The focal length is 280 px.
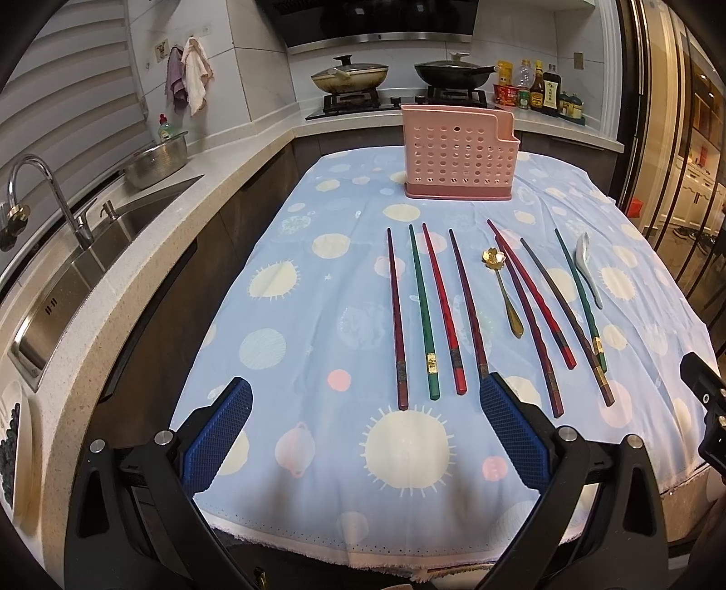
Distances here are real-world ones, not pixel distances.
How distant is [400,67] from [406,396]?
145.7 cm

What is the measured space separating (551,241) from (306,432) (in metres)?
0.374

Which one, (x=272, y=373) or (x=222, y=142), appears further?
(x=222, y=142)

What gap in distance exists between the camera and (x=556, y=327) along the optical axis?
0.719ft

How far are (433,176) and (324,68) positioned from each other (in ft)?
3.924

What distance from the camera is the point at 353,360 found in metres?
0.232

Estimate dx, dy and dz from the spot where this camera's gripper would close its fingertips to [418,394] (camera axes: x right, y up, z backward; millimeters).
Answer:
(42, -42, -73)

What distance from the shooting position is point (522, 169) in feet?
1.645

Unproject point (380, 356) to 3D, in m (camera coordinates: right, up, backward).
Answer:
(0.014, -0.052, -0.231)

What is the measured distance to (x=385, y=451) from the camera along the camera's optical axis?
174 millimetres

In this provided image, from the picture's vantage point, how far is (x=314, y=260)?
33.5 cm

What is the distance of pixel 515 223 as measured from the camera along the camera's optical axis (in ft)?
1.158

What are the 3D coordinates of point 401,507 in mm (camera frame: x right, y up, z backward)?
(25, -139, -143)

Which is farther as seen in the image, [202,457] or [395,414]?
[395,414]

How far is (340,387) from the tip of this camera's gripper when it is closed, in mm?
94

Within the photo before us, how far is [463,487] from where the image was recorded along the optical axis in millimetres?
146

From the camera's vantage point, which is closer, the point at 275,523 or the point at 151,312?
the point at 275,523

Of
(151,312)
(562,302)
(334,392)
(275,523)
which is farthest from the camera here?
(151,312)

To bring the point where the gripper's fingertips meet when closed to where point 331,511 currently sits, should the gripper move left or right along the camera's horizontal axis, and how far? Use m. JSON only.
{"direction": "left", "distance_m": 0.021}

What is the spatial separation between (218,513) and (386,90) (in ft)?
5.082

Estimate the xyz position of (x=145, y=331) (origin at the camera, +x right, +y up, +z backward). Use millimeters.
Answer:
(-286, -48, -283)

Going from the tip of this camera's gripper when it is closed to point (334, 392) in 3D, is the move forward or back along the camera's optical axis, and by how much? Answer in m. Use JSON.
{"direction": "forward", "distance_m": 0.081}

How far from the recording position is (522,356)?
8.32 inches

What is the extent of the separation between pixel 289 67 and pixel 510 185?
131.7 centimetres

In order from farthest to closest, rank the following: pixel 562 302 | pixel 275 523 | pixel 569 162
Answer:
pixel 569 162, pixel 562 302, pixel 275 523

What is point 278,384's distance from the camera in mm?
222

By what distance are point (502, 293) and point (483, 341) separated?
0.222 feet
